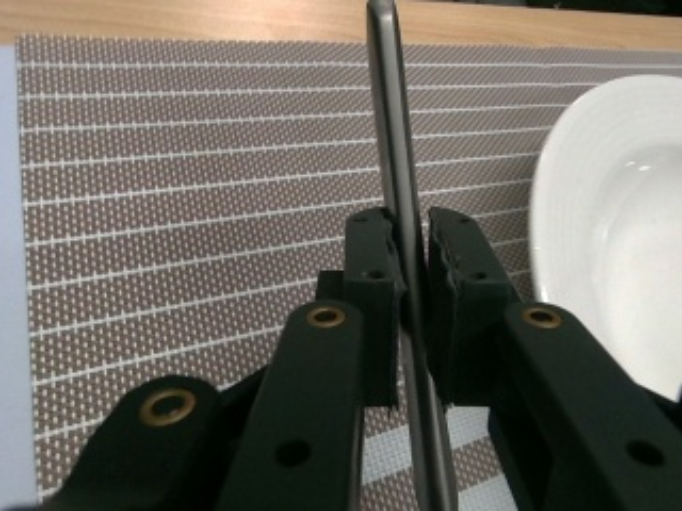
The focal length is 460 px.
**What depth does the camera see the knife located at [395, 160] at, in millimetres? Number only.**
99

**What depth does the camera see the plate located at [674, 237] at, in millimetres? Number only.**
190

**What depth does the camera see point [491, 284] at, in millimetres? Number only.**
78

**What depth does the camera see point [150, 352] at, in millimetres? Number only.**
132

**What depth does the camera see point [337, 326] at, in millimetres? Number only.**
74

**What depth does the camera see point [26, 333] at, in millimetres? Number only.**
127

